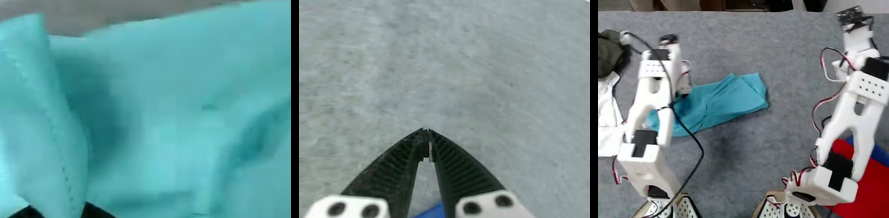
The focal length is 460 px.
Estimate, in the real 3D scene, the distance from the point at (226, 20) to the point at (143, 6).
About 28 millimetres, straight-line.
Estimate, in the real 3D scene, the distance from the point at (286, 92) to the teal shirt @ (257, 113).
About 12 millimetres, straight-line.
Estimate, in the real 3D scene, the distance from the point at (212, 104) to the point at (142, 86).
About 25 millimetres, straight-line.
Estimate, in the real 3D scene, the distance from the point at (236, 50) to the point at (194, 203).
About 55 millimetres, straight-line.
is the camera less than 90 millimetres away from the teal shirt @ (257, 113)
no
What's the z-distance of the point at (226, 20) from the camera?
Roughly 164 millimetres.
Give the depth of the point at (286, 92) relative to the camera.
The camera is 168 millimetres from the point at (286, 92).
